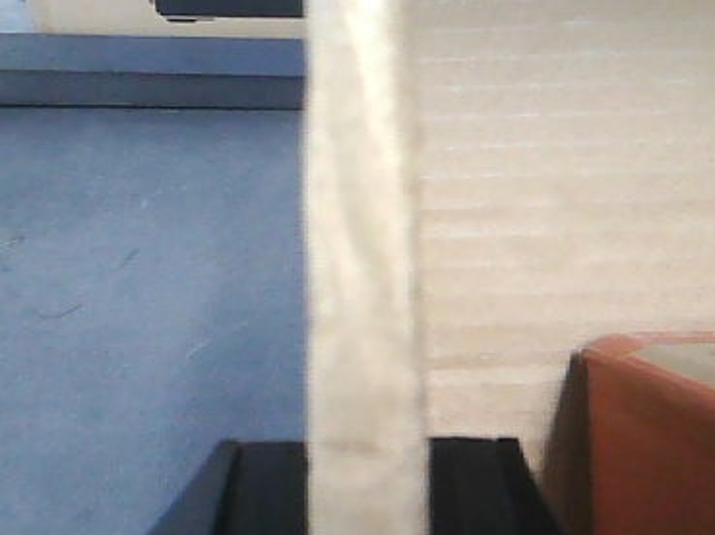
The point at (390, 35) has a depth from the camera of 7.5 cm.
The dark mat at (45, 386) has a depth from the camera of 65.4 cm.
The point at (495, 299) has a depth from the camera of 25.8 cm.
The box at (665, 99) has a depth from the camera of 26.0 cm.
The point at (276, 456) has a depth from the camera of 10.3 cm.
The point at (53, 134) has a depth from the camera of 84.4 cm.
